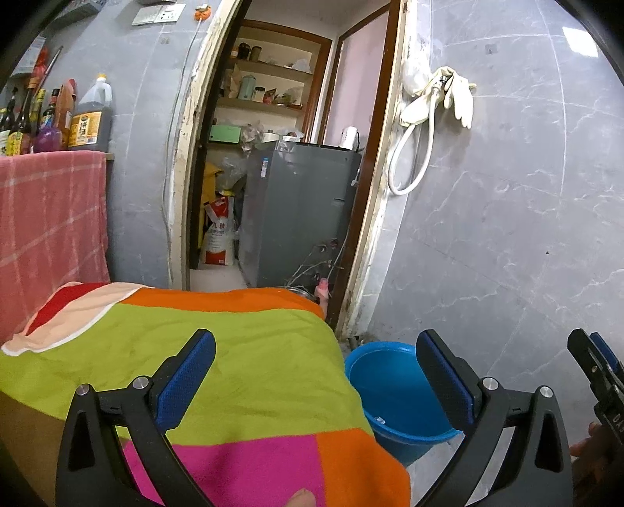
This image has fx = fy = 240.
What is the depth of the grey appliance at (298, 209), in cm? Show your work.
True size ≈ 70.3 cm
Endpoints: (290, 279), (306, 143)
Apparent size = √((306 - 290)² + (279 - 143)²) = 137 px
Distance = focal length × true size / apparent size = 240 × 70.3 / 137 = 123.2 cm
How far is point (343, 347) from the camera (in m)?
1.063
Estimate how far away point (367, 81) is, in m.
1.142
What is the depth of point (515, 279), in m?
0.486
